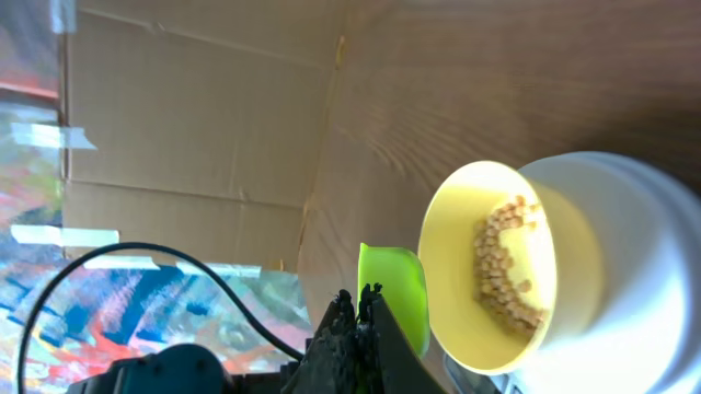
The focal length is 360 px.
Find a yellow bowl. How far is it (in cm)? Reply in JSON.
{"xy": [555, 255], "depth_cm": 15.5}
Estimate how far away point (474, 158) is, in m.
0.346
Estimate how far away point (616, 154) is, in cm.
19.8
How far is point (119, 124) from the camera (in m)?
0.820
